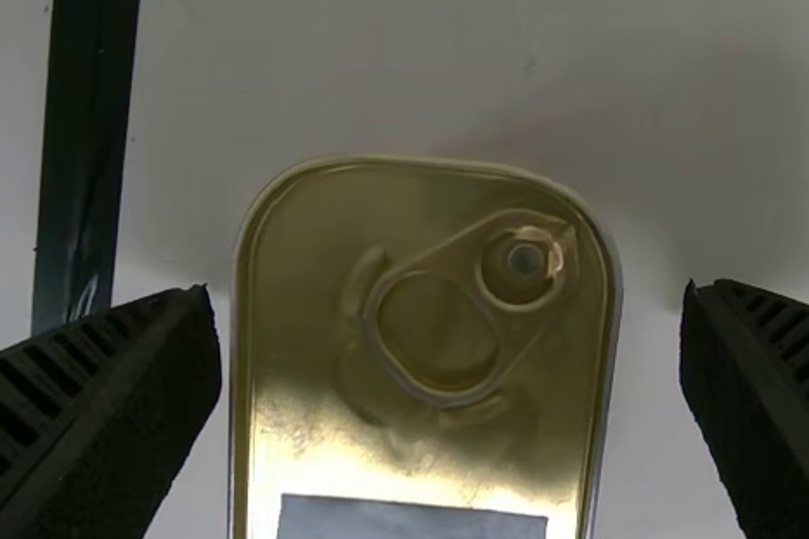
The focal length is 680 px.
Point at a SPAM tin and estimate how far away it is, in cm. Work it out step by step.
Pixel: (428, 451)
Edges: (230, 415), (604, 421)
Apparent size = √((604 − 230)² + (421 − 415)²) = 374 px
Actual size ≈ 5.9 cm
Distance from the camera = focal length × actual size ÷ apparent size = 680 × 5.9 ÷ 374 = 10.7 cm
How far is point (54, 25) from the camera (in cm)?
14.3
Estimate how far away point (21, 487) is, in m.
0.068
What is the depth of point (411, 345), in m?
0.104
